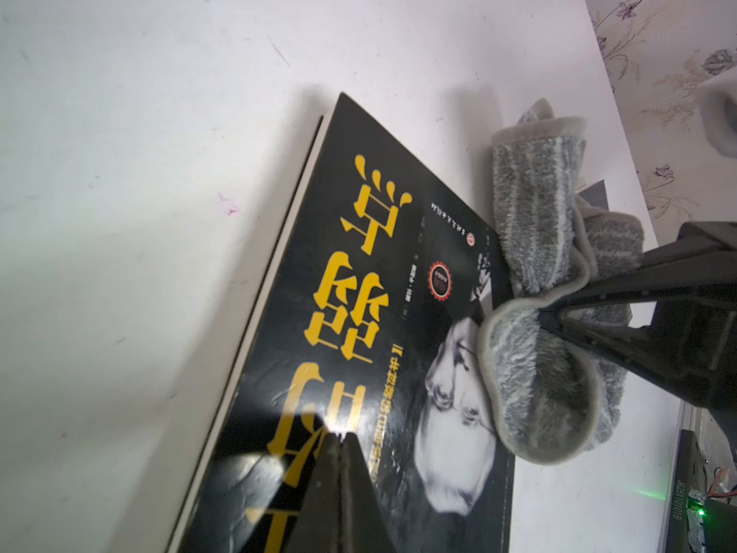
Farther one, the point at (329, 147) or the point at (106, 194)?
point at (329, 147)
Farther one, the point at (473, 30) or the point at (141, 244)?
point at (473, 30)
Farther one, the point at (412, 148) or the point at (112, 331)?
point at (412, 148)
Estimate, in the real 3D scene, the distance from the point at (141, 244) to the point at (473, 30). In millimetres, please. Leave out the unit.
212
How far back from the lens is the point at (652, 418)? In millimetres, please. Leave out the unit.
338
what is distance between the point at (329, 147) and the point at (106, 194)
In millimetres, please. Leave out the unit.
68
